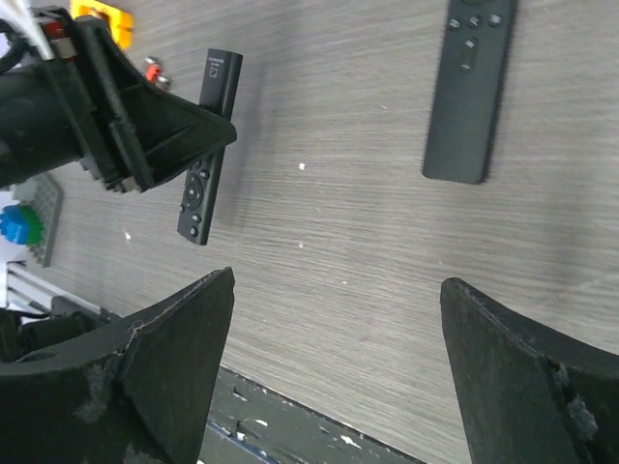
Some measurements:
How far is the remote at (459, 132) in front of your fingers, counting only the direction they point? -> Roughly 0.119 m ahead of the tips.
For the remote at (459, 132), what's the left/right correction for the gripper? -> 0.070 m to the right to line up with the remote at (459, 132).
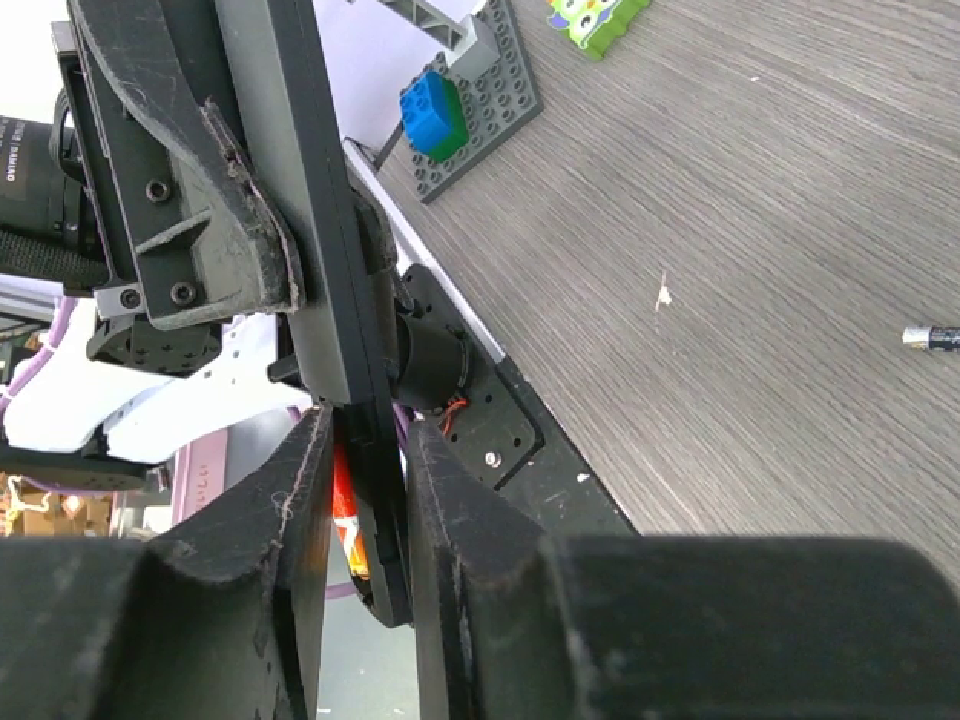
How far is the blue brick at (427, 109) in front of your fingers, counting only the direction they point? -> Roughly 0.391 m ahead of the tips.
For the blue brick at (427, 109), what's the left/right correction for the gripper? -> 0.035 m to the right to line up with the blue brick at (427, 109).
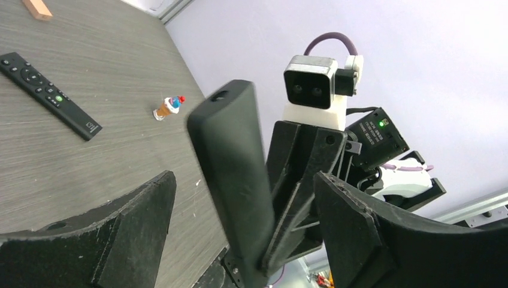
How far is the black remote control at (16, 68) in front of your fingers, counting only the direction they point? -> Roughly 0.224 m ahead of the tips.
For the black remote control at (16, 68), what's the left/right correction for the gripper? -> 0.321 m to the left to line up with the black remote control at (16, 68).
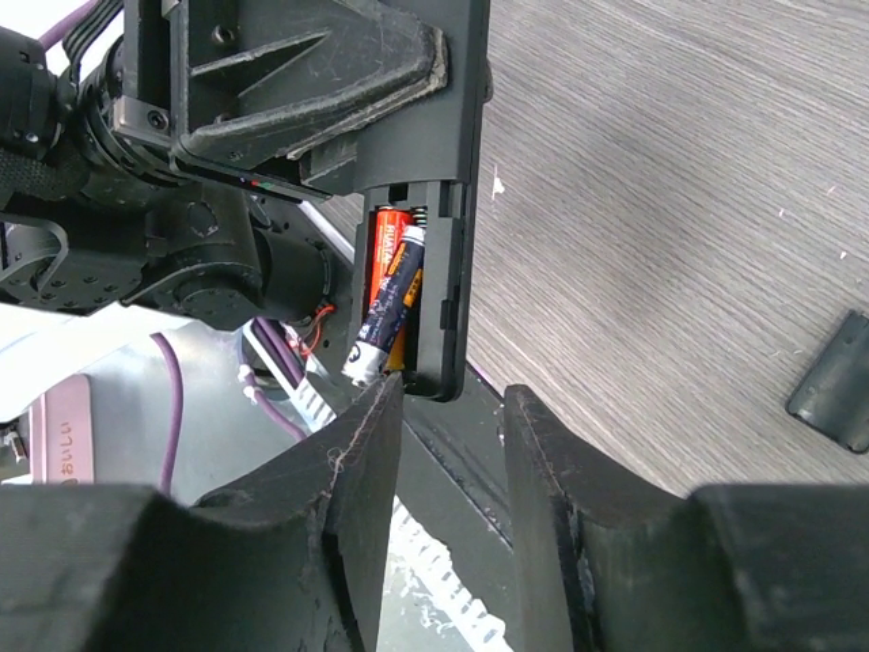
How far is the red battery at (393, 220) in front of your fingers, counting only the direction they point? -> Roughly 0.041 m ahead of the tips.
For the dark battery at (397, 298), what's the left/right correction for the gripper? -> 0.014 m to the left to line up with the dark battery at (397, 298).
